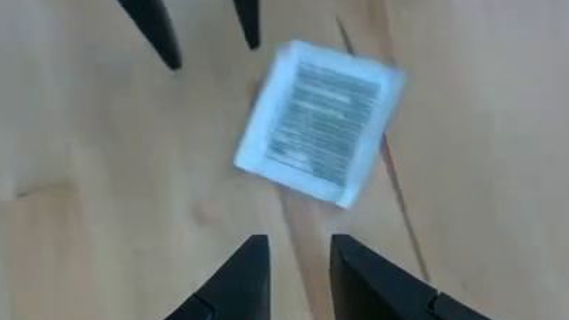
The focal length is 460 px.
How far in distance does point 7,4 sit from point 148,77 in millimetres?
91

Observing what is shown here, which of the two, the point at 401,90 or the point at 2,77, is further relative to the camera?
the point at 2,77

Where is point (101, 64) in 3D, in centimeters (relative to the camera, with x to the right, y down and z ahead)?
(-8.4, -4.4, 21.2)

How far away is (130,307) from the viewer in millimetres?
192

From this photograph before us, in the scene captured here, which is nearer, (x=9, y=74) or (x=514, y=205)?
(x=514, y=205)

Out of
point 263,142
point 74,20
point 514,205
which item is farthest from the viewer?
point 74,20

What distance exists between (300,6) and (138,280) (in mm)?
134

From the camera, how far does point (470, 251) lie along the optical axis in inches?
6.61

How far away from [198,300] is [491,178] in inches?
5.25

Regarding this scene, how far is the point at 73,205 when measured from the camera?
205mm

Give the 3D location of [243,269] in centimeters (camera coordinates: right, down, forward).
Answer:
(-0.8, 2.0, 8.4)

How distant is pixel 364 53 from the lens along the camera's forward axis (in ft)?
0.614

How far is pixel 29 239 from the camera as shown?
207 mm

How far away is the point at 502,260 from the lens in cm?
16.5

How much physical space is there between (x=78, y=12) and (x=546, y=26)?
0.200 metres

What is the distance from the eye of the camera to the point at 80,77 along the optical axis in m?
0.214

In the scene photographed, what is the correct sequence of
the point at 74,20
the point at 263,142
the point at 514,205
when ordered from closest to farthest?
the point at 514,205 < the point at 263,142 < the point at 74,20

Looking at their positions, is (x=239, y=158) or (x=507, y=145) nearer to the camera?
(x=507, y=145)

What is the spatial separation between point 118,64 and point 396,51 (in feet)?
0.399

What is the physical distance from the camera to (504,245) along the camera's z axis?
166mm

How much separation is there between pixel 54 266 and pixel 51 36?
4.30 inches

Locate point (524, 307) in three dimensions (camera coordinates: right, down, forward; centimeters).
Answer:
(8.3, 5.1, 16.1)

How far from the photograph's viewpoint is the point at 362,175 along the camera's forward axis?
0.180 m
